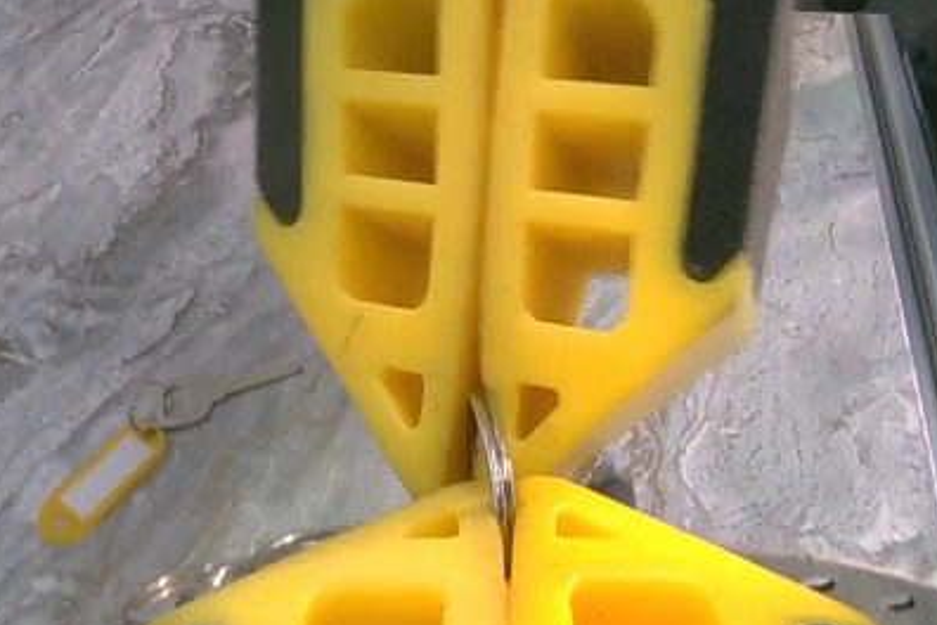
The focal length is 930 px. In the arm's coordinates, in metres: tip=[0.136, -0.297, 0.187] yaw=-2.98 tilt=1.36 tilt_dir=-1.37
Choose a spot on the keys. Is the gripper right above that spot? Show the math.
Keys: pixel (223, 389)
Spot straight below the gripper: (502, 535)
Error right in the image ≈ -0.129 m
Error up in the image ≈ 0.168 m
Image right, in the arm's axes = (cos(yaw), sin(yaw)) = (cos(-2.98), sin(-2.98)) = (-0.987, -0.161)
Image up, in the arm's axes = (-sin(yaw), cos(yaw)) = (0.161, -0.987)
Move = error right × image right + error up × image up = -0.129 × (-0.987, -0.161) + 0.168 × (0.161, -0.987) = (0.154, -0.145) m
Target = tip + move = (0.136, -0.297) + (0.154, -0.145) = (0.290, -0.442) m
Distance to move = √(0.154² + (-0.145)²) = 0.212 m
Lined up (within 0.02 m)? 0.212 ≥ 0.02, so no
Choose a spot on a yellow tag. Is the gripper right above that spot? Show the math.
Yellow tag: pixel (105, 481)
Spot straight below the gripper: (502, 535)
Error right in the image ≈ -0.162 m
Error up in the image ≈ 0.132 m
Image right, in the arm's axes = (cos(yaw), sin(yaw)) = (cos(-2.98), sin(-2.98)) = (-0.987, -0.161)
Image up, in the arm's axes = (-sin(yaw), cos(yaw)) = (0.161, -0.987)
Move = error right × image right + error up × image up = -0.162 × (-0.987, -0.161) + 0.132 × (0.161, -0.987) = (0.181, -0.104) m
Target = tip + move = (0.136, -0.297) + (0.181, -0.104) = (0.317, -0.401) m
Distance to move = √(0.181² + (-0.104)²) = 0.209 m
Lined up (within 0.02 m)? 0.209 ≥ 0.02, so no
